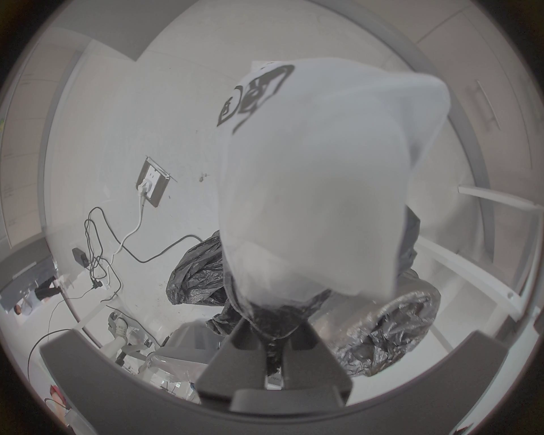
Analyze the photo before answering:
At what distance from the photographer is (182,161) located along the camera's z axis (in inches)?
13.75

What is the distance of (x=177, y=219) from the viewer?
39.3cm

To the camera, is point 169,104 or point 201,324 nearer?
point 169,104

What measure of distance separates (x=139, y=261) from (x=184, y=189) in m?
0.389

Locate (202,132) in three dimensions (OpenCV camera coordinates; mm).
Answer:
(-185, -224, 330)

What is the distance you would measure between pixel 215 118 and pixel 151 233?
421 mm

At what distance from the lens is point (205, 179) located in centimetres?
36.0

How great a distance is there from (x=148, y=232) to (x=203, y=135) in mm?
372

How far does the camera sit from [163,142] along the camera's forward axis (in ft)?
1.102

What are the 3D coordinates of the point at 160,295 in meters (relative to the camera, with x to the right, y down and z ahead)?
(-0.482, 0.337, 0.490)

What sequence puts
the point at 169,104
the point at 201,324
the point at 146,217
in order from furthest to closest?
1. the point at 201,324
2. the point at 146,217
3. the point at 169,104

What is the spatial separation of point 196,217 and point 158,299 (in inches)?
19.28

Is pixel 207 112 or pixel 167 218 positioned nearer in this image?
pixel 207 112

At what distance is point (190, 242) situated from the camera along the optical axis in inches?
16.12

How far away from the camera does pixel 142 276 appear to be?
469 mm

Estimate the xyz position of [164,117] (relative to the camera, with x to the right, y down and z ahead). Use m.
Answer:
(-0.319, -0.298, 0.316)

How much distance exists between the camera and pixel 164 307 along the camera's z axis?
0.510 meters

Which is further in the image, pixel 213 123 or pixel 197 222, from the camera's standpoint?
pixel 197 222

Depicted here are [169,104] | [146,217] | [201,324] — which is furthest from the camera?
[201,324]

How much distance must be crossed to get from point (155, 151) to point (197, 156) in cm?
15.4

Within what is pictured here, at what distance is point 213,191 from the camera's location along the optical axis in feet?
1.205

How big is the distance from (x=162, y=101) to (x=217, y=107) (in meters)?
0.203

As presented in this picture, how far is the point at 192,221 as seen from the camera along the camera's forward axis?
392 mm
